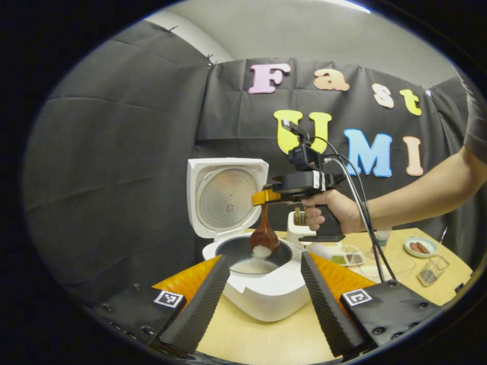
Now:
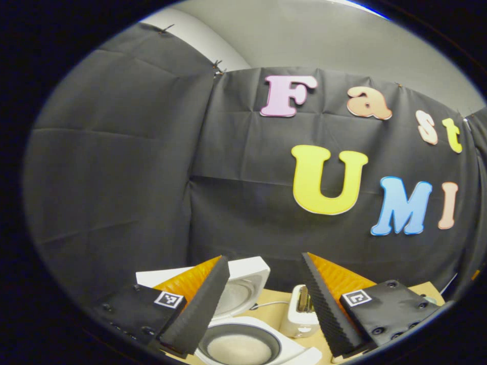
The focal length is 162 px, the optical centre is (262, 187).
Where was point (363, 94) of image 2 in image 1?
[326, 74]
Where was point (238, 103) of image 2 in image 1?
[230, 85]
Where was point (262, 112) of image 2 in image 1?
[249, 91]
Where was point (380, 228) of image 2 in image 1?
[351, 168]
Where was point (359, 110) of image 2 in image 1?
[323, 85]
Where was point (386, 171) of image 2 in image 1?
[348, 126]
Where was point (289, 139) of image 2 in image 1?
[272, 107]
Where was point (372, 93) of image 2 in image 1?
[334, 73]
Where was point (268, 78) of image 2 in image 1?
[252, 67]
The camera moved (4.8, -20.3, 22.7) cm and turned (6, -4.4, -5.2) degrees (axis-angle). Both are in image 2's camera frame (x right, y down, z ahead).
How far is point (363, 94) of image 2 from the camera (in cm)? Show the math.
Same point in image 1: (326, 74)
Lens distortion: too large to triangulate
Depth by eye ≈ 62.5 cm
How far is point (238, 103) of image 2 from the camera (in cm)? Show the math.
Same point in image 1: (230, 85)
Lens distortion: too large to triangulate
Depth by eye ≈ 78.0 cm
